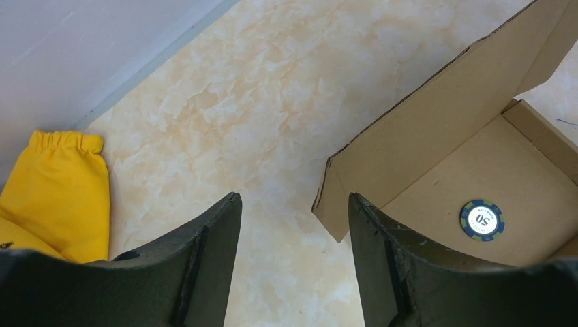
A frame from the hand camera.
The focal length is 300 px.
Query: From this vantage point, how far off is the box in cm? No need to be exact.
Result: 30 cm.
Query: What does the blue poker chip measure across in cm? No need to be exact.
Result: 4 cm.
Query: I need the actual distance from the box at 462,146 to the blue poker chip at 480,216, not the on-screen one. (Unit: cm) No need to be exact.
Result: 7 cm.
